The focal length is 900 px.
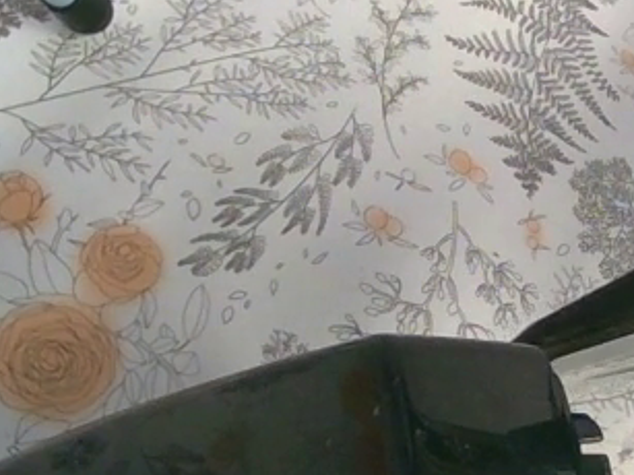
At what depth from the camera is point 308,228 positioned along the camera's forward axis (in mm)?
349

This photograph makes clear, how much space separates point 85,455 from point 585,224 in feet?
1.015

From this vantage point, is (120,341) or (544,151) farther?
(544,151)

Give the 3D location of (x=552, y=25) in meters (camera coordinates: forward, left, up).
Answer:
(0.468, -0.127, 0.114)

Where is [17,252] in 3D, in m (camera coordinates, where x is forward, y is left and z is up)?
(0.302, 0.095, -0.005)

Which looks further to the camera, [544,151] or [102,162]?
[544,151]

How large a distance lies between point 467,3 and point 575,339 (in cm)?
34.5

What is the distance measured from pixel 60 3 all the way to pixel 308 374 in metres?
0.249

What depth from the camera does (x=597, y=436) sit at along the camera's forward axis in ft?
0.387

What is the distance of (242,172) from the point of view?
1.146ft

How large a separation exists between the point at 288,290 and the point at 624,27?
28.3 centimetres

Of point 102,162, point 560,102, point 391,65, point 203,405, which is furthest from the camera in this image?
point 560,102

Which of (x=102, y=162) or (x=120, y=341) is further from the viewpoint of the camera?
(x=102, y=162)

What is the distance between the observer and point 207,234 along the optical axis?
0.331 metres

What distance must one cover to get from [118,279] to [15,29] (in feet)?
0.342

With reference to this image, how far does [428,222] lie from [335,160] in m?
0.047

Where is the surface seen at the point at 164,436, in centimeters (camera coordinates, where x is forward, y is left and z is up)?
(13.3, 2.1, -2.9)

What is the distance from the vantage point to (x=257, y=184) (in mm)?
350

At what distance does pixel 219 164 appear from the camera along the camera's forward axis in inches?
13.65

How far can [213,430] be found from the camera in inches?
4.87

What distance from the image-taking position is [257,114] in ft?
1.197

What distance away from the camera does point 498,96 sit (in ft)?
1.398

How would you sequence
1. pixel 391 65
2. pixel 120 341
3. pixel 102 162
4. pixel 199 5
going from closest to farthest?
pixel 120 341, pixel 102 162, pixel 199 5, pixel 391 65
